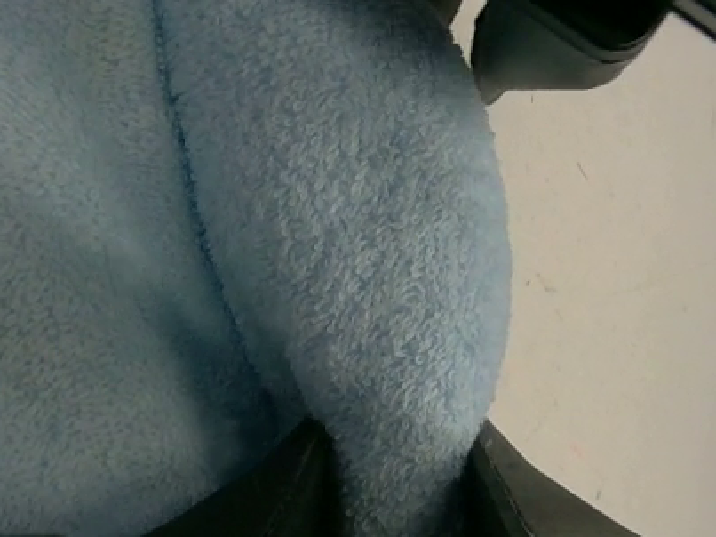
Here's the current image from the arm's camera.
Say which is nearer to the lens: the spot at pixel [668, 251] or the spot at pixel [256, 48].
the spot at pixel [256, 48]
Say which is nearer to the lens: the spot at pixel [642, 136] or the spot at pixel [23, 342].
the spot at pixel [23, 342]
What distance separates the spot at pixel [450, 221] from the camera (cm)?
around 12.5 centimeters
Is the camera more than 16 centimeters away from the spot at pixel [286, 79]? True or false?
false
So how far away from us is the spot at pixel [208, 221] in this picture (cm)?
around 13.2 centimeters
How far are the spot at pixel [286, 79] and the spot at pixel [256, 48] from each other (cm)?
around 0.7 centimeters
Judging from the image, how far is the spot at pixel [642, 136] from the spot at pixel [668, 251] (cm)?
around 6.9 centimeters
